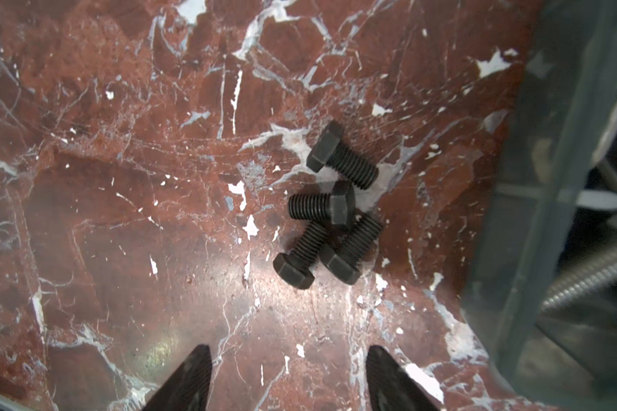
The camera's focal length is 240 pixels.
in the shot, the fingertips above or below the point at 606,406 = above
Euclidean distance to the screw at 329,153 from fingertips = 82 mm
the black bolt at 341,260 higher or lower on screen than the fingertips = higher
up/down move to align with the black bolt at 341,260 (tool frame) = 16 mm up
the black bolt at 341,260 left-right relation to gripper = right
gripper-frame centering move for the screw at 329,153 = 19 mm right / 62 mm up
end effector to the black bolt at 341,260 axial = 37 mm
